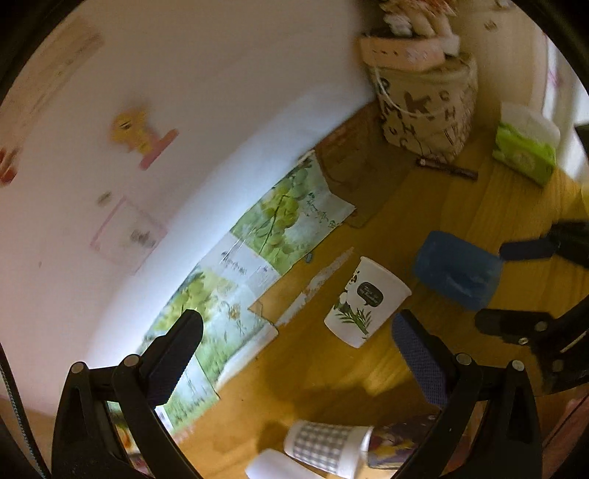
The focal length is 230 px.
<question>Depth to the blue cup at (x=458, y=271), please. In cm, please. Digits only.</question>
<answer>19.2</answer>
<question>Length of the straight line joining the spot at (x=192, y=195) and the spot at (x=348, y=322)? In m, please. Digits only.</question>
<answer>0.212</answer>
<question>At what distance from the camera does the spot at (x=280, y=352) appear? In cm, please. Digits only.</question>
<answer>28.4</answer>
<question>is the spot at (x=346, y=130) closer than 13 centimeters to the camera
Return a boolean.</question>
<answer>False</answer>
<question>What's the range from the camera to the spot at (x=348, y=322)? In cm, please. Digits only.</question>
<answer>21.7</answer>
